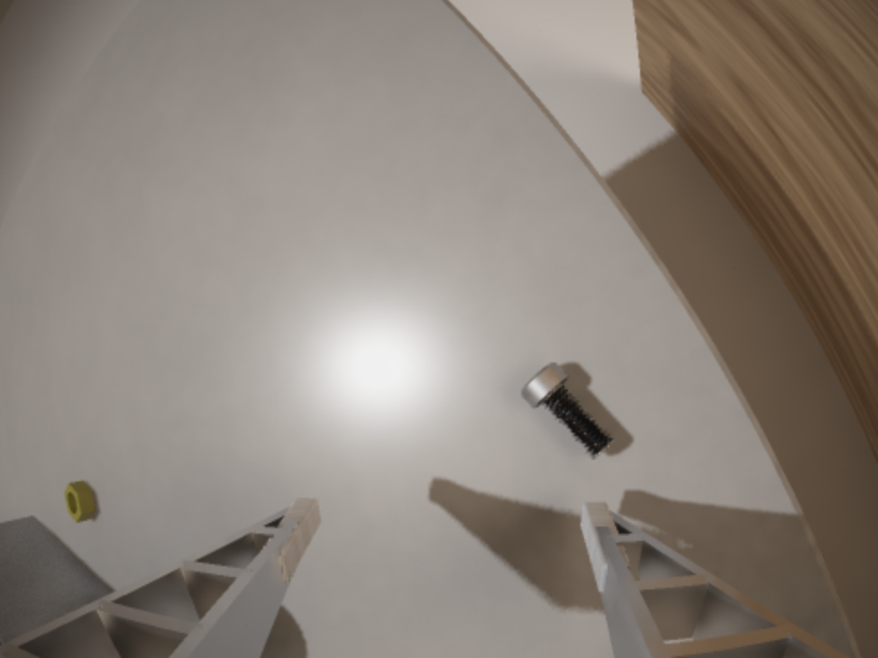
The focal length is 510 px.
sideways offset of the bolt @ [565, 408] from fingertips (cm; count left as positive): -2.8
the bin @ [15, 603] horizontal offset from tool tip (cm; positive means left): +23.5
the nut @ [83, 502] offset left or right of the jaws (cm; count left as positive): +20.5
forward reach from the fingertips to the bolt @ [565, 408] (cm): 1.2
